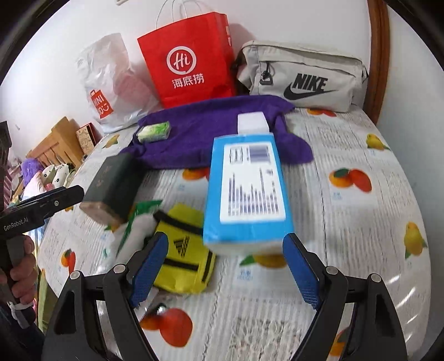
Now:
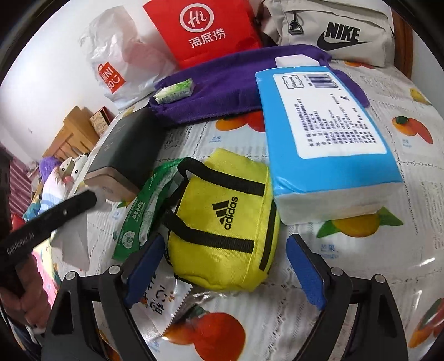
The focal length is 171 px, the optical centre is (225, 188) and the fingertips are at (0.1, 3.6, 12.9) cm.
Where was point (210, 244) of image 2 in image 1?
[171, 265]
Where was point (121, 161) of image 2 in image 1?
[110, 197]
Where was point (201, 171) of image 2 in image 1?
[167, 219]
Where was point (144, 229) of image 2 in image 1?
[130, 252]
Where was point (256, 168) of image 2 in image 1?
[202, 218]
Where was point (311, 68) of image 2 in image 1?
[257, 137]
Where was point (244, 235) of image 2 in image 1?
[192, 261]
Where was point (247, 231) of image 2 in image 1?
[194, 258]
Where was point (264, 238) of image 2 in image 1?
[204, 264]
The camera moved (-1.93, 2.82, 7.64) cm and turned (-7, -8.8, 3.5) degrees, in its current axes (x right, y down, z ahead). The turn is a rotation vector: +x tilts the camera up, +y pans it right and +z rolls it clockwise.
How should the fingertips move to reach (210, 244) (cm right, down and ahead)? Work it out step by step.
Match in image 1: (171, 265)
Lens distortion: too large to triangulate
Depth by eye ~ 10.9 cm
Right of the camera = (x - centre x) * depth / focal length = (210 - 225) * 10.9 / 171 = -1.0 cm
Down from the camera = (y - centre y) * depth / focal length = (244 - 188) * 10.9 / 171 = 3.6 cm
Offset = (right, down, depth) - fingertips = (-1.0, 3.6, 10.9) - (0.1, 3.6, 12.9) = (-1.1, 0.0, -2.0) cm
Would closing now pinch that exact spot? yes
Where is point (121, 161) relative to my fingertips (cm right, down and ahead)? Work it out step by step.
Match in image 1: (110, 197)
Lens distortion: too large to triangulate
Depth by eye ~ 16.7 cm
Right of the camera ~ -11.9 cm
Down from the camera ~ -3.2 cm
Offset = (right, down, depth) - fingertips = (-11.9, -3.2, 16.7) - (0.1, 3.6, 12.9) = (-12.0, -6.8, 3.8) cm
Would closing now pinch that exact spot? no
